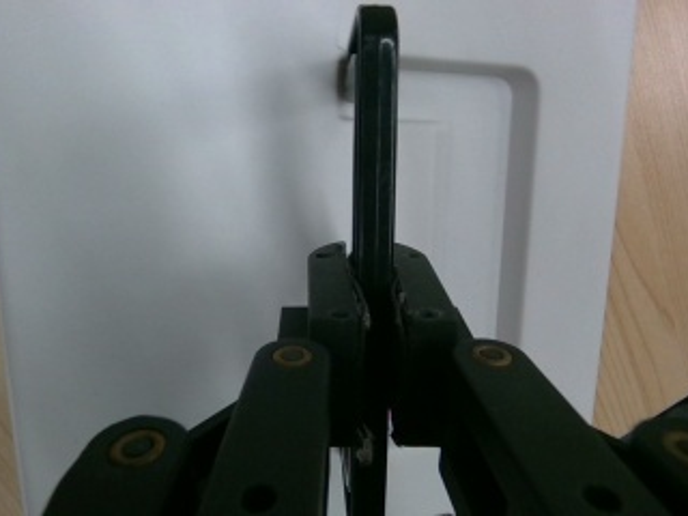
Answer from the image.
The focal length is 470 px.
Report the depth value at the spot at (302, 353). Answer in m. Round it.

0.07

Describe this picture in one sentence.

A black robot gripper holds a slim, glossy black object upright over a white panel with a recessed area, with a light wood-look surface showing at the sides.

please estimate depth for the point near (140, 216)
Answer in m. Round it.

0.14

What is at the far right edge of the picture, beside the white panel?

a light wood-grain surface

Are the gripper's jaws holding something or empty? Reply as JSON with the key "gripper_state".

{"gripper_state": "holding something"}

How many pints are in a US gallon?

8 pints

